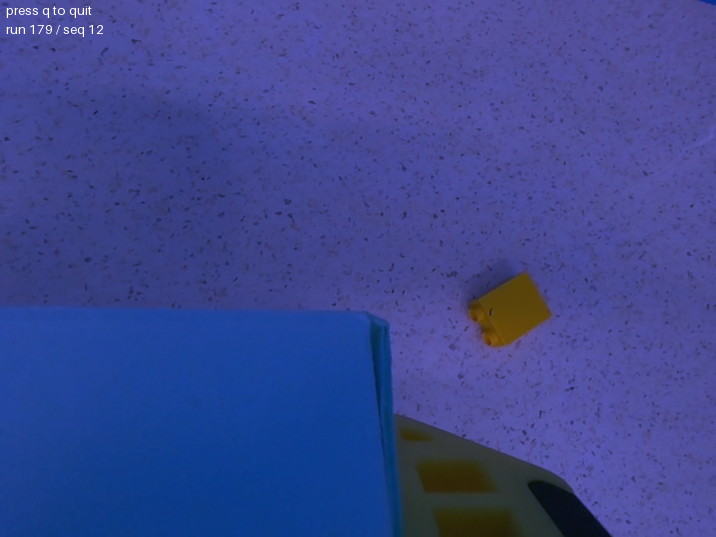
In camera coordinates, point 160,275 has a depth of 23 cm.
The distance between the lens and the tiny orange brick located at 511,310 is 26 cm.
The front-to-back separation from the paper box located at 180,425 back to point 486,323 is 20 cm.
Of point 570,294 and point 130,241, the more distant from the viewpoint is point 570,294.
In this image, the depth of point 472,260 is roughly 28 cm.
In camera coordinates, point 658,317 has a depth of 30 cm.
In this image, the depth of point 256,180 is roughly 26 cm.
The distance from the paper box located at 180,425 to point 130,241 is 21 cm.
